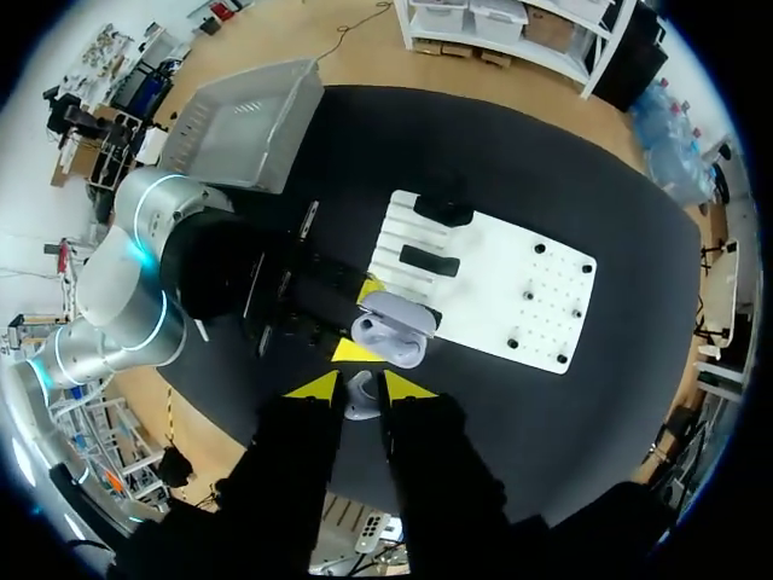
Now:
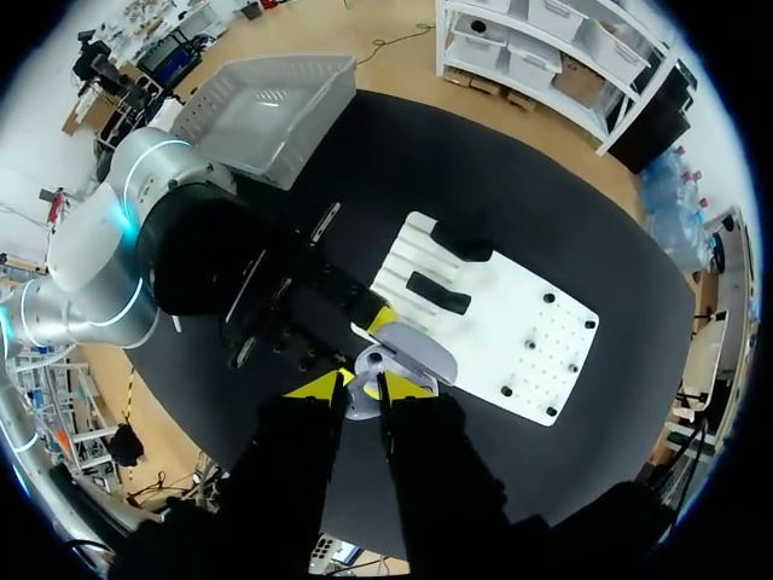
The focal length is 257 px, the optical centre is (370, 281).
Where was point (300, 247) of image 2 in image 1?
[293, 244]
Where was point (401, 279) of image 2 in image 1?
[395, 254]
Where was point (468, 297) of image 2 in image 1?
[456, 260]
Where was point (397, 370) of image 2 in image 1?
[387, 333]
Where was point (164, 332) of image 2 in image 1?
[193, 344]
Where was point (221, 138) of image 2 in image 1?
[209, 158]
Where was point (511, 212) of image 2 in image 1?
[489, 172]
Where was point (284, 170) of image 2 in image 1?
[273, 177]
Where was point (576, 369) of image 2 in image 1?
[580, 314]
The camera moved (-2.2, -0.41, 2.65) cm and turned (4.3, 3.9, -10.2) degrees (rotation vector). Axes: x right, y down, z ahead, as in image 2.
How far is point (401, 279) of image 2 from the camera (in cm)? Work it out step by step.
Match in image 1: (395, 254)
Lens distortion: small
With the camera's turn undone = (395, 254) rotated by (-4.3, -3.9, 10.2) degrees = (380, 277)
Disparity in x = 380 − 401 = -21 px
Pixels from centre = 380 − 370 = 10 px
Depth = (focal length × move right − pixels from centre × move ahead) / disparity = (257 × (-2.2) − 10 × 2.65) / (-21) = (-565.4 − 26.5) / (-21) = -591.9 / (-21) = 28.2 cm
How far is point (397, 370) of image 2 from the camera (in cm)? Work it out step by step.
Match in image 1: (387, 333)
Lens distortion: small
With the camera's turn undone = (387, 333) rotated by (-4.3, -3.9, 10.2) degrees = (358, 354)
Disparity in x = 358 − 397 = -39 px
Pixels from centre = 358 − 370 = -12 px
Depth = (focal length × move right − pixels from centre × move ahead) / disparity = (257 × (-2.2) − (-12) × 2.65) / (-39) = (-565.4 − (-31.8)) / (-39) = -533.6 / (-39) = 13.7 cm
